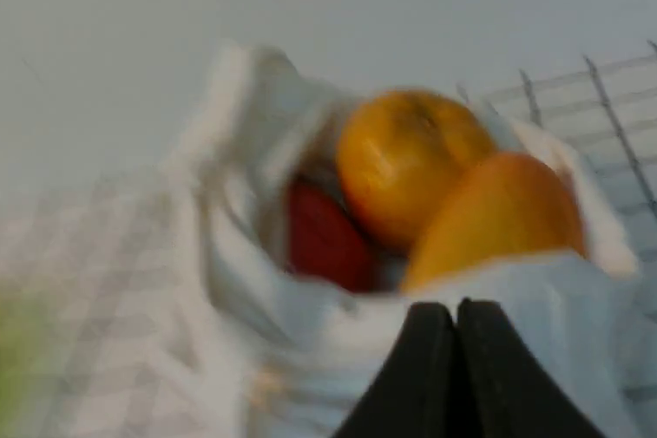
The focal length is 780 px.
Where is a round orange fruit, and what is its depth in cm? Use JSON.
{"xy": [406, 160], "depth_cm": 36.5}
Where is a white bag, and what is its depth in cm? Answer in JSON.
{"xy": [550, 290], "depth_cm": 28.6}
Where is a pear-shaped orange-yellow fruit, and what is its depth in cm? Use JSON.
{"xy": [502, 219], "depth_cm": 31.7}
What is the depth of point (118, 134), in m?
0.588
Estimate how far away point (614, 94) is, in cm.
51.6
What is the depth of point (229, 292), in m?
0.304
